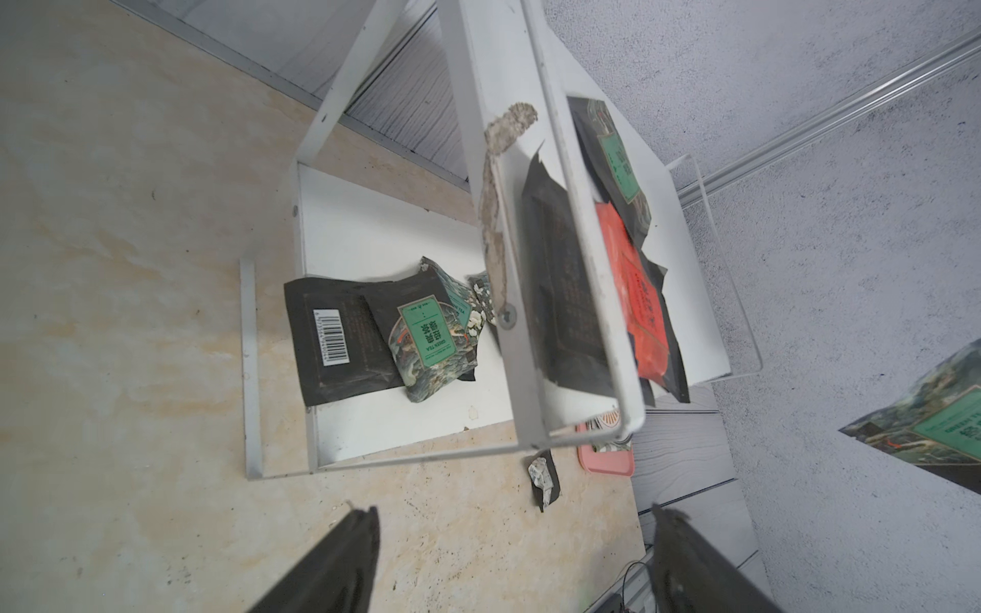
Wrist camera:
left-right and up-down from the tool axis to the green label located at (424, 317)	left: 2.4 inches; down: 1.2 inches
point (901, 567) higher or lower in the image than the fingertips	lower
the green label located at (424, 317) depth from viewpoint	10.7 inches
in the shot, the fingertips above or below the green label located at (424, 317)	below
